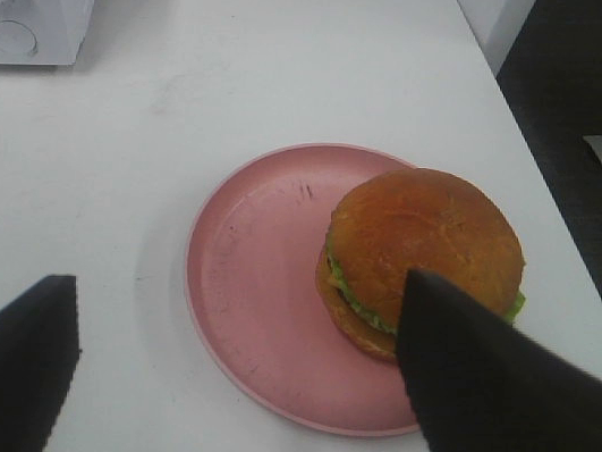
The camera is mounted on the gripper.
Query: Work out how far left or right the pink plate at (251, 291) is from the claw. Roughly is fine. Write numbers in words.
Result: right by twelve millimetres
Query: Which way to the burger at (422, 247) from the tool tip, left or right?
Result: right
